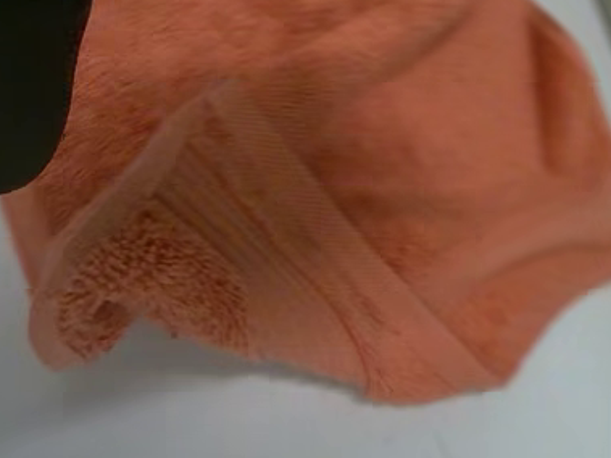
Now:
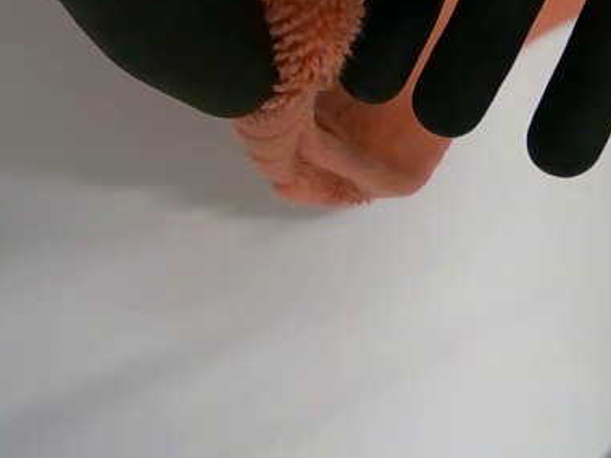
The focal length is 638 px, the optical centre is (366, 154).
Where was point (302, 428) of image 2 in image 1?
out of view
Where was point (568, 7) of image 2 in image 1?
[603, 288]
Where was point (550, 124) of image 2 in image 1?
moved
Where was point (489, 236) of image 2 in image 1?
out of view
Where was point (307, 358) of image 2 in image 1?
out of view
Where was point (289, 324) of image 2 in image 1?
out of view
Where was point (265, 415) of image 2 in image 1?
out of view
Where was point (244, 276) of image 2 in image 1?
out of view
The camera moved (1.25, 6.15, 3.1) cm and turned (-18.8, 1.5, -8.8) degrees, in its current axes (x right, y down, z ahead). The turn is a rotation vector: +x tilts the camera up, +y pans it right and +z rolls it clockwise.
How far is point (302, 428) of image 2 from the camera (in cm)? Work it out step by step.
In image 1: out of view, so can't triangulate
Depth ~ 22.8 cm
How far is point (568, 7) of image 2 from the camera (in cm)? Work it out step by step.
In image 1: (603, 288)
Lens distortion: small
With the camera's turn undone = (603, 288) rotated by (18.8, -1.5, 8.8) degrees = (572, 109)
Shift in y = 109 - 7 = 102 px
Pixels from centre = 109 - 154 = -45 px
Depth = (focal length * move down - pixels from centre * move ahead) / shift = (638 * 6.15 - (-45) * 3.1) / 102 = (3923.7 - (-139.5)) / 102 = 4063.2 / 102 = 39.8 cm
